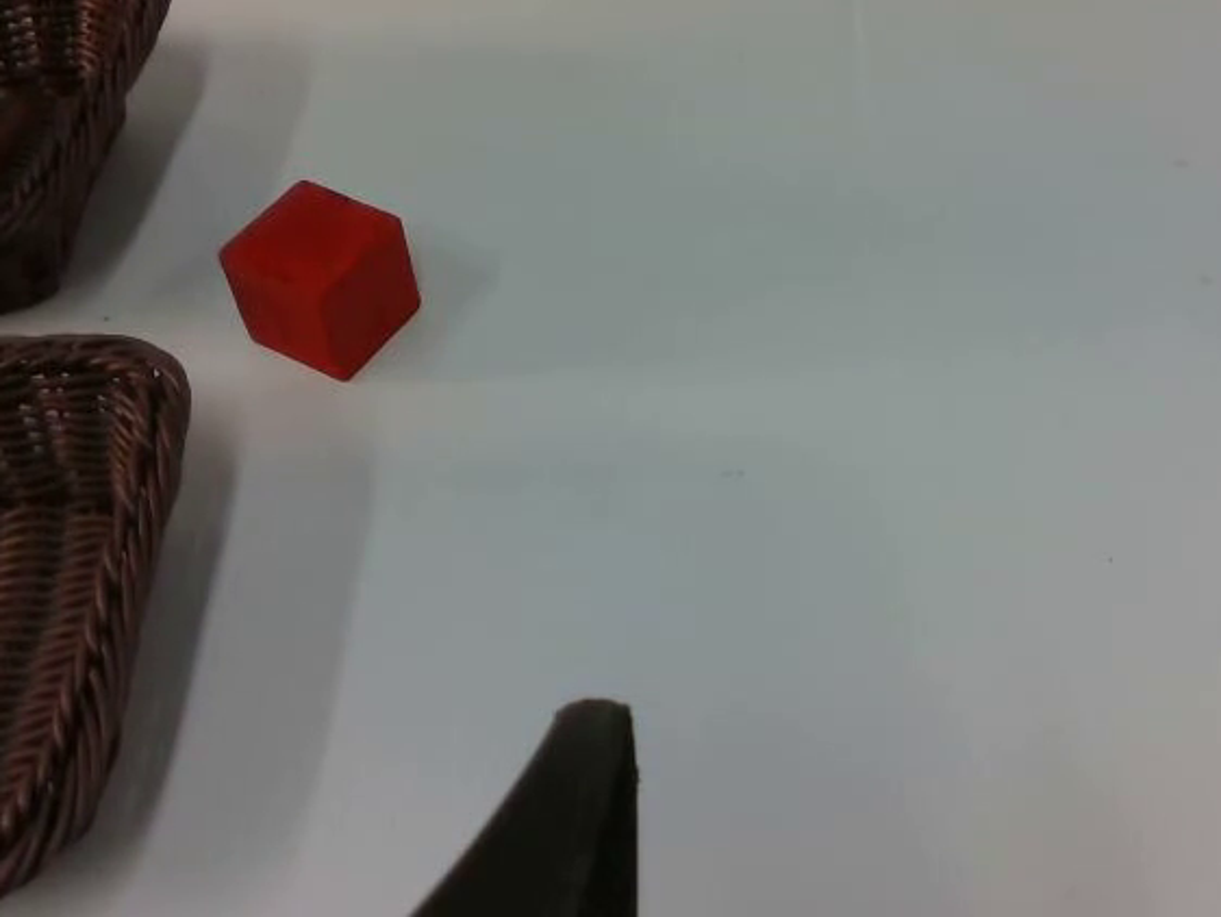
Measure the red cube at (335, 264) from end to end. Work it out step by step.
Real span ~ 7.5 cm
Endpoints: (258, 342), (387, 213)
Span in the image = sqrt((387 - 258)**2 + (342 - 213)**2) = 182 px
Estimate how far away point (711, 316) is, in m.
0.542
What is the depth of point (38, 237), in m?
0.519
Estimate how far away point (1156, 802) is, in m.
0.404
